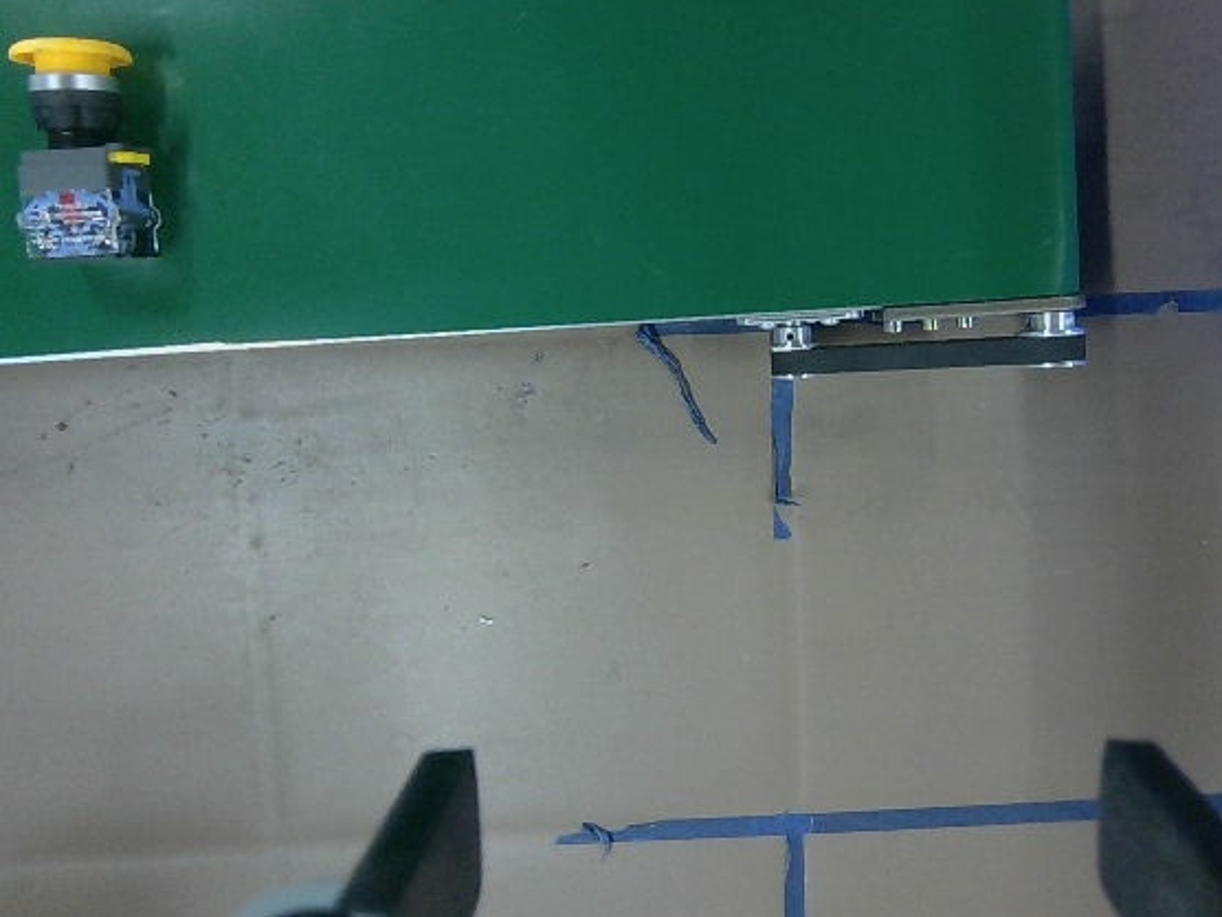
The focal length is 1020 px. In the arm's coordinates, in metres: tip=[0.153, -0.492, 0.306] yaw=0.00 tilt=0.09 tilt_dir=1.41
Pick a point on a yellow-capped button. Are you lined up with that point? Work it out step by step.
Yellow-capped button: pixel (47, 53)
Where the gripper would land: (726, 511)
Error right in the image ≈ -0.245 m
Error up in the image ≈ 0.185 m
Image right, in the arm's axes = (cos(yaw), sin(yaw)) = (cos(0.00), sin(0.00)) = (1.000, 0.000)
Image up, in the arm's axes = (-sin(yaw), cos(yaw)) = (0.000, 1.000)
Move = error right × image right + error up × image up = -0.245 × (1.000, 0.000) + 0.185 × (0.000, 1.000) = (-0.245, 0.185) m
Target = tip + move = (0.153, -0.492) + (-0.245, 0.185) = (-0.092, -0.307) m
Length of the move = √((-0.245)² + 0.185²) = 0.307 m
Lined up (within 0.02 m)? 0.307 ≥ 0.02, so no
